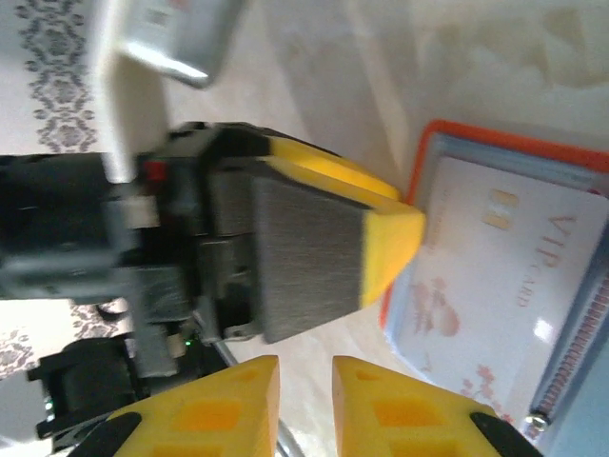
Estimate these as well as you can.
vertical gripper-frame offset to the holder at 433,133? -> Approximately 4.4 centimetres up.
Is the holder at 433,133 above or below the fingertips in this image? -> The holder at 433,133 appears above the fingertips in the image.
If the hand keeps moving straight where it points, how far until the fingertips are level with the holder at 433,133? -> Something like 7.7 centimetres.
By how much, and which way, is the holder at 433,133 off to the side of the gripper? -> Probably 4.9 centimetres right.
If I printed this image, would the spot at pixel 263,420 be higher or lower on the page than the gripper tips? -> The spot at pixel 263,420 is lower in the image.
